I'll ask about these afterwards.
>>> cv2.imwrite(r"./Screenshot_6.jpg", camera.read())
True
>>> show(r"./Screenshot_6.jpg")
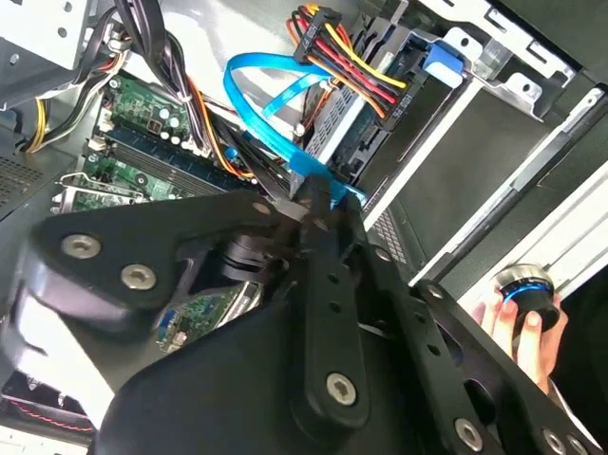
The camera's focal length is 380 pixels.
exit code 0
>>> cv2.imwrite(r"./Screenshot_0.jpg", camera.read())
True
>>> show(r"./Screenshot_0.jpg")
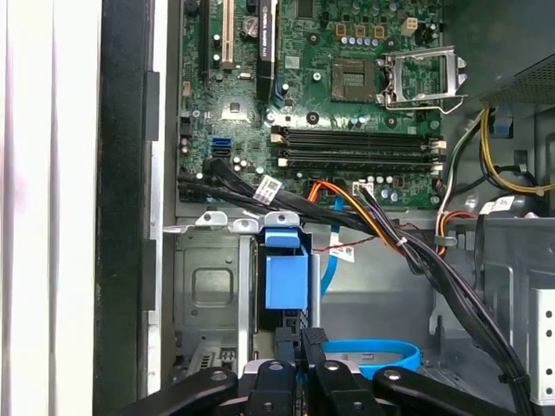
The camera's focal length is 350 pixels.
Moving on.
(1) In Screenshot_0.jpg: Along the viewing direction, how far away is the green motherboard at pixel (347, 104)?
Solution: 32.0 cm.
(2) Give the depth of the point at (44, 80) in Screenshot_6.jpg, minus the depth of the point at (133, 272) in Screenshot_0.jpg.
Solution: 5.3 cm.
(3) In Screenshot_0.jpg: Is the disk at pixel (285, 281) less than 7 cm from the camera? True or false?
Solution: False.
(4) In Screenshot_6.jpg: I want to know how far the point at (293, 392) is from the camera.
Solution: 6.3 cm.
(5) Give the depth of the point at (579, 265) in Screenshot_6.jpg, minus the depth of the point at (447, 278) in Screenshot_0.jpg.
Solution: 18.6 cm.
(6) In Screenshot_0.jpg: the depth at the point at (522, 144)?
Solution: 34.6 cm.
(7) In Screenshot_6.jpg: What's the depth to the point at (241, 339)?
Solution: 7.2 cm.
